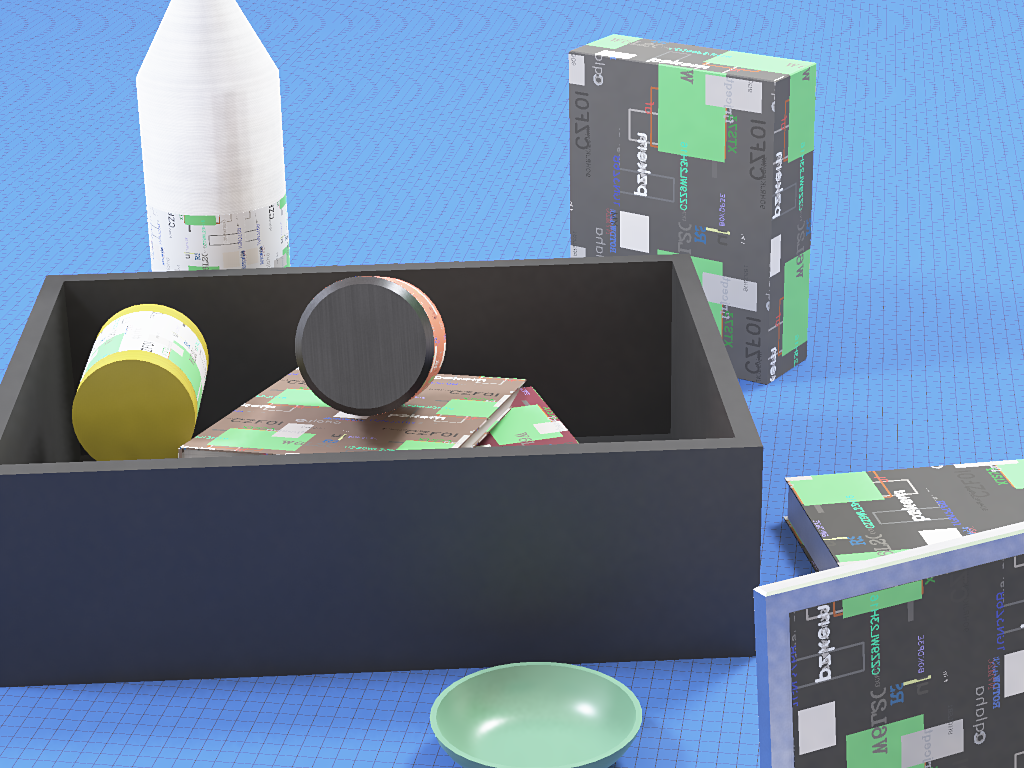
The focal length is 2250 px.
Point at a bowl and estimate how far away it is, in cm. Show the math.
Location: (536, 717)
Opposite edges: (430, 715), (641, 715)
Span in pixels = 641 − 430 = 211 px
Actual span ≈ 10.1 cm
Distance = focal length × actual span ÷ span in pixels = 2250 × 10.1 ÷ 211 = 107.7 cm
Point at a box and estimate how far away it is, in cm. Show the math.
Location: (701, 180)
Opposite edges: (570, 205), (811, 213)
Span in pixels = √((811 − 570)² + (213 − 205)²) = 241 px
Actual span ≈ 16.8 cm
Distance = focal length × actual span ÷ span in pixels = 2250 × 16.8 ÷ 241 = 156.8 cm
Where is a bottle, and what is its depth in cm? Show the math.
Location: (141, 385)
Opposite edges: (84, 372), (200, 399)
Span in pixels = √((200 − 84)² + (399 − 372)²) = 119 px
Actual span ≈ 6.3 cm
Distance = focal length × actual span ÷ span in pixels = 2250 × 6.3 ÷ 119 = 119.1 cm
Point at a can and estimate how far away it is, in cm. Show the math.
Location: (369, 344)
Opposite edges: (370, 276), (370, 415)
Span in pixels = 415 − 276 = 139 px
Actual span ≈ 7.3 cm
Distance = focal length × actual span ÷ span in pixels = 2250 × 7.3 ÷ 139 = 118.2 cm
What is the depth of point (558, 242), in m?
1.809
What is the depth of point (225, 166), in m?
1.375
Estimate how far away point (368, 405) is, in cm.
118.6
